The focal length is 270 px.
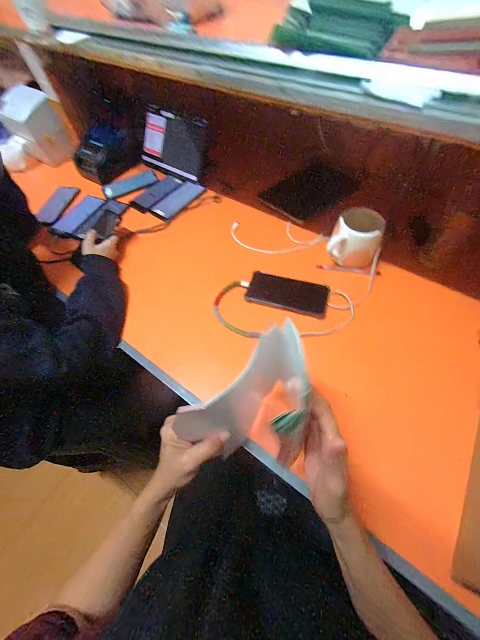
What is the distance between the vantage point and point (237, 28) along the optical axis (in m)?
0.609

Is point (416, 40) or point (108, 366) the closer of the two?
point (416, 40)

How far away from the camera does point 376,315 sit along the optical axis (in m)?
0.522

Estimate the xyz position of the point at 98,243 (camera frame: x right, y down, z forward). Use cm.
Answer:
(-33.6, -18.1, 62.9)

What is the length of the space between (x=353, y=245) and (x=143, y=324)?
0.532 m

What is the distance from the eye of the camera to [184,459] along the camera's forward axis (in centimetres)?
30.4

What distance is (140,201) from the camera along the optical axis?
0.753m

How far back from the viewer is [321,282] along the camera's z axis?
58.2 centimetres

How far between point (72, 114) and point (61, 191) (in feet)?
0.716

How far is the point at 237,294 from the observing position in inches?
22.14

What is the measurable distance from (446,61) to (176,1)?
516 millimetres

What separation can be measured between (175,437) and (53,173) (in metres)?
1.111

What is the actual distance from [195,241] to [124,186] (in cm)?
33.1

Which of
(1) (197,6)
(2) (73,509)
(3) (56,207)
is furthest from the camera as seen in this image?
(3) (56,207)

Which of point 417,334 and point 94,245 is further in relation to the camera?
point 94,245

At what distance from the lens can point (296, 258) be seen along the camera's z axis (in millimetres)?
626

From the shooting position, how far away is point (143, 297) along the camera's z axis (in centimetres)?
67.5

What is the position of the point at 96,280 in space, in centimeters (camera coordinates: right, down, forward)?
(-32.4, -8.8, 59.8)

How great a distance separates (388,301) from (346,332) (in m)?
0.107

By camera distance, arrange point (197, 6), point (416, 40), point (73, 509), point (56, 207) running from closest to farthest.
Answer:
point (416, 40) < point (73, 509) < point (197, 6) < point (56, 207)

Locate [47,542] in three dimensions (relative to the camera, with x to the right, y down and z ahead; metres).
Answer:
(-0.304, 0.352, 0.420)

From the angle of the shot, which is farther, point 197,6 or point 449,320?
point 197,6

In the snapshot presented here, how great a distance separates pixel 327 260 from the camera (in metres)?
0.599
